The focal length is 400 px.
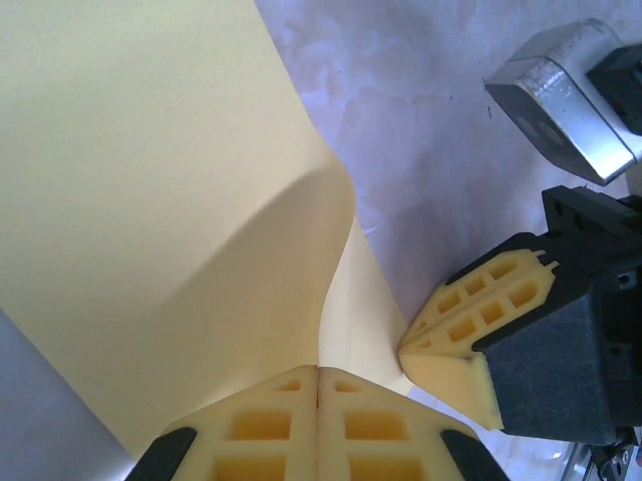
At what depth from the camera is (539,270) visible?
0.13m

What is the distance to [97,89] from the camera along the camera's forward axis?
0.09 m

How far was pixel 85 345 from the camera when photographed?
0.09 m

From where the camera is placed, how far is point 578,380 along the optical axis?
12.0 centimetres

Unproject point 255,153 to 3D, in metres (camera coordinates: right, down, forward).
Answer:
(-0.018, -0.027, 0.120)

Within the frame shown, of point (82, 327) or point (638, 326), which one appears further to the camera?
point (638, 326)

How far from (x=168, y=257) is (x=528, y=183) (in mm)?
207

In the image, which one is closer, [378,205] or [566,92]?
[566,92]

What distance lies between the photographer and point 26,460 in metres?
0.09

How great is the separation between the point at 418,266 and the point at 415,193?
30 mm

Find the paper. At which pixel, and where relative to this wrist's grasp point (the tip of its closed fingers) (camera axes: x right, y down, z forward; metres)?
(150, 200), offset (-0.043, -0.045, 0.008)

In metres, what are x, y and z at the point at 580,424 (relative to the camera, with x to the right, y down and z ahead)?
(0.086, 0.058, 0.126)

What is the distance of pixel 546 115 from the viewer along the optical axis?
105 mm

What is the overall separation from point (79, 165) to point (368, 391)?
0.270 feet

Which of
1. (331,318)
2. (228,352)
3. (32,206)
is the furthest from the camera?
(331,318)

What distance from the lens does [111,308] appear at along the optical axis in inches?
3.77

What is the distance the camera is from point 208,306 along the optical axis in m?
0.11

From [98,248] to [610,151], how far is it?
0.13m
